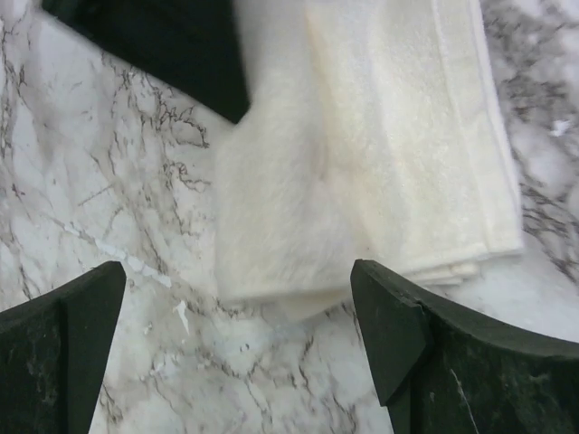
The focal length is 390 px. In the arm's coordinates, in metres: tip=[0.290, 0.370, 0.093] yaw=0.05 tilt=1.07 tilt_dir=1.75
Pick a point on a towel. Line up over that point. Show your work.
Towel: at (366, 174)
Going straight down, the gripper lands at: (249, 270)
Gap right in the picture: about 0.053 m
Gap up in the picture: about 0.049 m
Picture right, in the arm's axes = (cos(yaw), sin(yaw)) = (cos(0.05), sin(0.05)) = (0.999, 0.050)
Picture up, in the arm's axes = (-sin(yaw), cos(yaw)) = (-0.050, 0.999)
Move = gap right * picture right + gap up * picture up = 0.053 * (0.999, 0.050) + 0.049 * (-0.050, 0.999) = (0.050, 0.052) m
Goal = tip + move = (0.290, 0.370) + (0.050, 0.052) = (0.340, 0.422) m
Distance to move = sqrt(0.050^2 + 0.052^2) = 0.072 m
Already lined up (within 0.02 m)? 0.072 >= 0.02, so no
